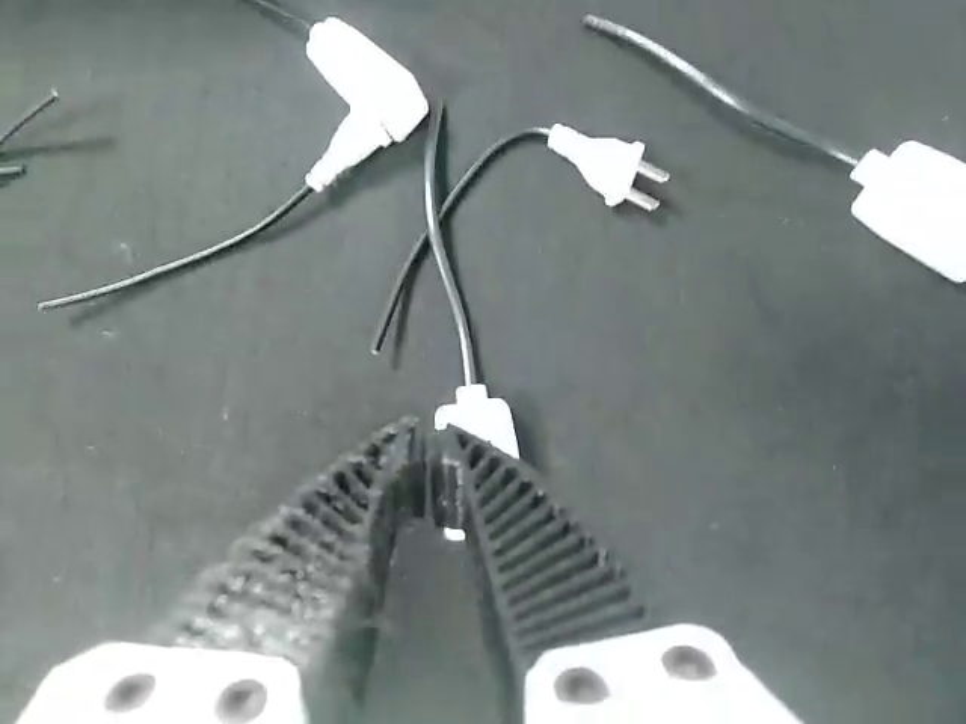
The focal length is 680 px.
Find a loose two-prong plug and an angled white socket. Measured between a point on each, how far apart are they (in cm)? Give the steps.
Loose two-prong plug: pixel (604, 157), depth ≈ 27.5 cm
Angled white socket: pixel (363, 85), depth ≈ 27.8 cm
Difference in the image plane ≈ 10.2 cm
Depth difference = 27.8 - 27.5 = 0.3 cm
Total distance = √(difference in the image plane² + depth difference²) = √(10.2² + 0.3²) = 10.2 cm
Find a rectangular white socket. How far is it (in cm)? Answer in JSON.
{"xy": [918, 205], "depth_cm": 25.0}
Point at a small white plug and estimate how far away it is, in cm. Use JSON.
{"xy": [480, 415], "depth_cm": 25.6}
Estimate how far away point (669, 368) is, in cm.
26.8
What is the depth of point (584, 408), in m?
0.270
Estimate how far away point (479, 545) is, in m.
0.104
